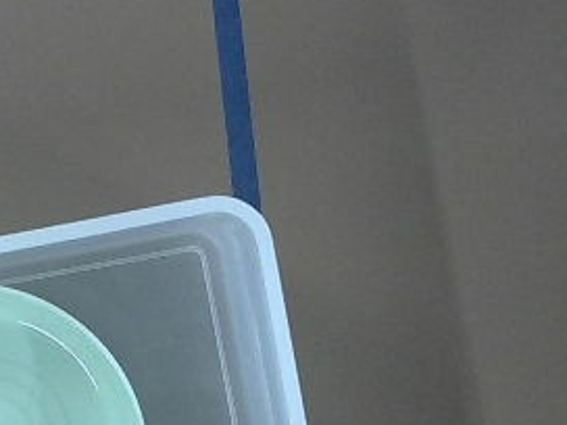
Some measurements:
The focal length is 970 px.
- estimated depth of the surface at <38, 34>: 35.4 centimetres
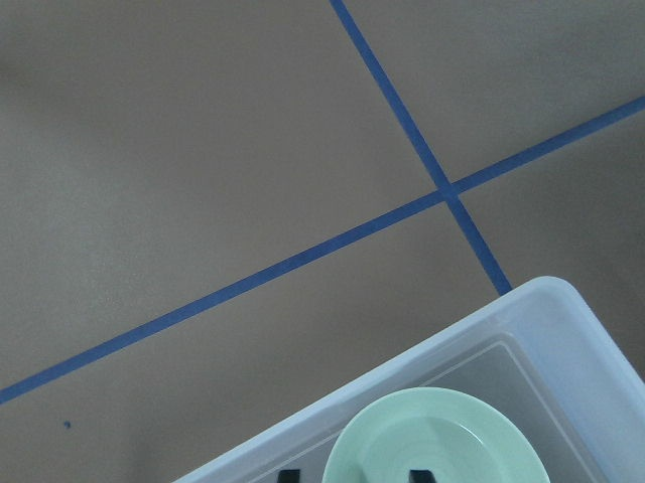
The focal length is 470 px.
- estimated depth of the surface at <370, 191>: 35.5 centimetres
